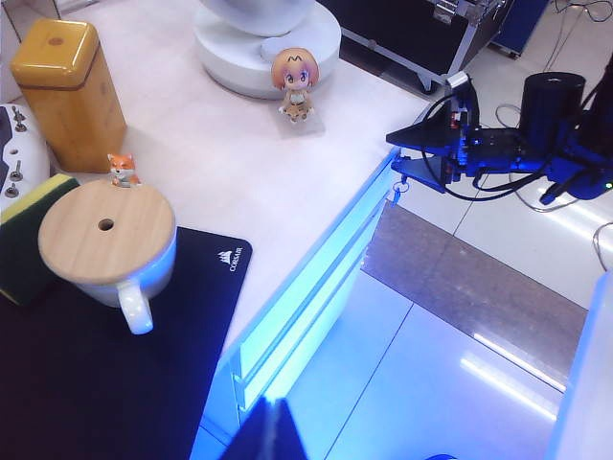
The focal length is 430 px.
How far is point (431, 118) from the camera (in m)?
0.532
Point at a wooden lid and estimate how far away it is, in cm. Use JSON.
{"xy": [106, 230], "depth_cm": 36.4}
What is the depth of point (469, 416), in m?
1.102
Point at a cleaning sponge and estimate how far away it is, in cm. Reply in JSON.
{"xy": [30, 240], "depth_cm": 37.3}
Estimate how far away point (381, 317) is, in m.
1.229
